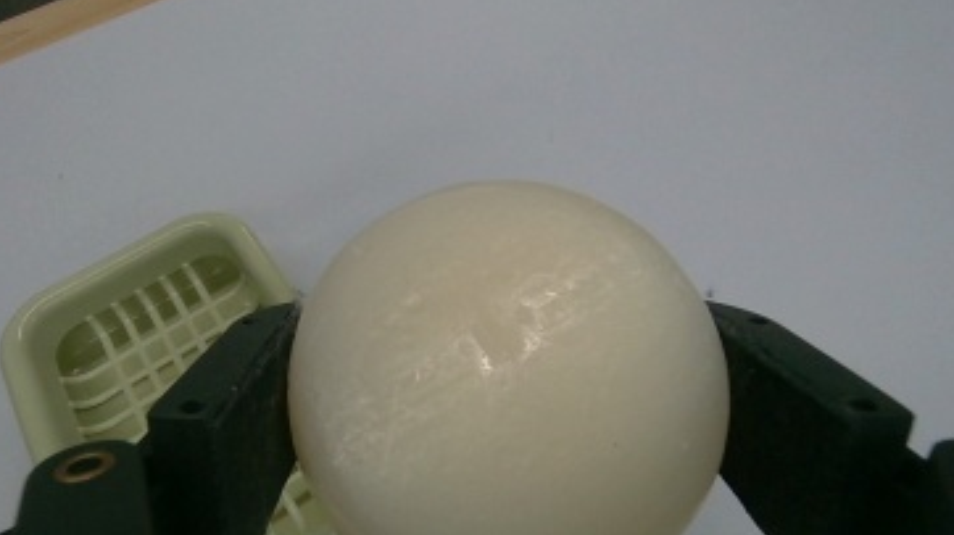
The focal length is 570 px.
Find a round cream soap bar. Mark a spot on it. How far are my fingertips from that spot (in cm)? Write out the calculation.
Where the fingertips would meet: at (486, 344), depth ≈ 11.4 cm
Round cream soap bar: at (509, 380), depth ≈ 7.1 cm
Ahead = object depth - fingertip depth = 7.1 - 11.4 = -4.3 cm
Right of the fingertips ≈ -0.1 cm
Down from the fingertips ≈ 0.2 cm
Distance = √(ahead² + right² + down²) = √((-4.3)² + (-0.1)² + 0.2²) = 4.3 cm
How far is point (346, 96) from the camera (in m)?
0.263
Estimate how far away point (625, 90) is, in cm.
26.0
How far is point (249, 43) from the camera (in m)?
0.282
